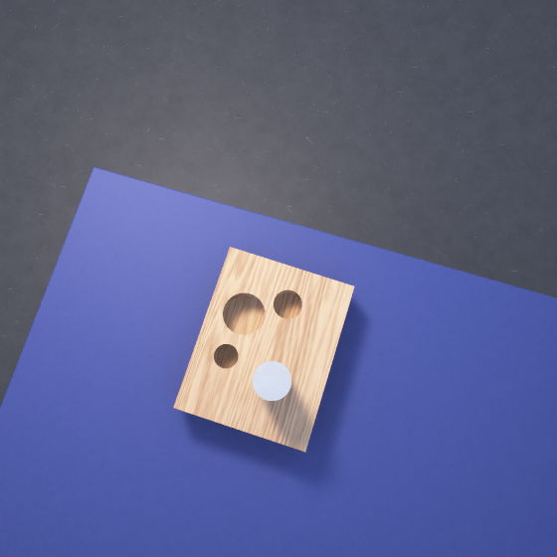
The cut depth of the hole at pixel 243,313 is 2.7 centimetres.
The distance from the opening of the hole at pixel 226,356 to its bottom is 2.8 centimetres.
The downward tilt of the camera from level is 79°.
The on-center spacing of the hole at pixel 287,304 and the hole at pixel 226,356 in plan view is 10.1 centimetres.
